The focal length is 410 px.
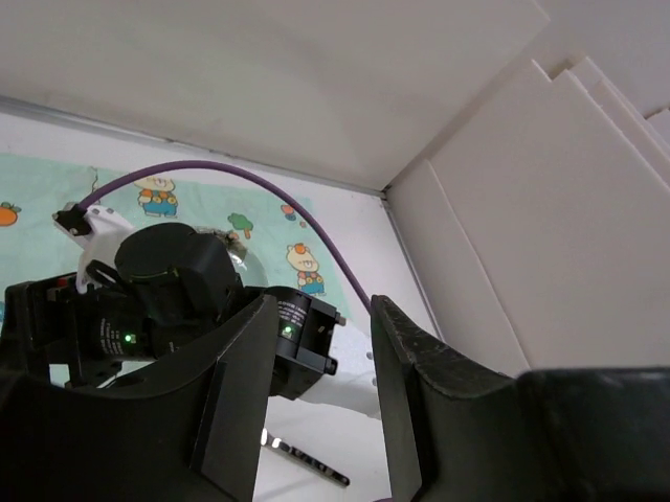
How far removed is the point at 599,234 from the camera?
781 mm

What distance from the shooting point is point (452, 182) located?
3.403 ft

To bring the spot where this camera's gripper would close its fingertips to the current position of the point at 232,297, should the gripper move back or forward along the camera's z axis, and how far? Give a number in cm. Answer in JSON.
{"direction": "forward", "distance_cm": 17.4}

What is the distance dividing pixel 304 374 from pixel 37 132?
1.955 ft

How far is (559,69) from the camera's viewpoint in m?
0.962

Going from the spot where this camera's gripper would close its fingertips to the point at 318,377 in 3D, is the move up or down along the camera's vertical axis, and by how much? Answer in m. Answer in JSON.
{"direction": "down", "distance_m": 0.075}

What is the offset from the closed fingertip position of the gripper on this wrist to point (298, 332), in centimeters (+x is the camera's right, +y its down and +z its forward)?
(-2.5, 4.3, 17.1)

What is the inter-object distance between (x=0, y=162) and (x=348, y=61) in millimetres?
573

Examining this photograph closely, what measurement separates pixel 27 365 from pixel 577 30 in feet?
3.619

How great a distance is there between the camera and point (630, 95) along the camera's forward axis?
1.103 metres

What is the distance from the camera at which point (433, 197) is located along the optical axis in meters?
1.078

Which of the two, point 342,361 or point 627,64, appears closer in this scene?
point 342,361

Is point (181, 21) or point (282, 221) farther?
point (282, 221)

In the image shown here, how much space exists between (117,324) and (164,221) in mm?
380

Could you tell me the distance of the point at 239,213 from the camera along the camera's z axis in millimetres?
779

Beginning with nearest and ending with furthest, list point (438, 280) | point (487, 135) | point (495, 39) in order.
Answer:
point (495, 39)
point (487, 135)
point (438, 280)

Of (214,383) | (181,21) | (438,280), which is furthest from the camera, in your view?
(438,280)

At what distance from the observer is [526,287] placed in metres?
0.883

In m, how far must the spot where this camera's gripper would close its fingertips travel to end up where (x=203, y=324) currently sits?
0.181

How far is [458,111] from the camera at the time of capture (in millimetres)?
986

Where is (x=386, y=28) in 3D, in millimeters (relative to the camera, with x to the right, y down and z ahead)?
(87, -406, 723)

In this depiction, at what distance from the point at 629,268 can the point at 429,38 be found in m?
0.565

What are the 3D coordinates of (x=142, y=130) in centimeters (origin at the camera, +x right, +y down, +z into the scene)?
(-35.6, -23.2, 74.3)

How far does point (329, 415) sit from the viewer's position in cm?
67.5

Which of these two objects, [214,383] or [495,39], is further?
[495,39]

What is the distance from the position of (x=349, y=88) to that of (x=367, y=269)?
0.387 metres

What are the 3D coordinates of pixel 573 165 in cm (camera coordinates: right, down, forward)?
(47.6, -18.5, 82.3)
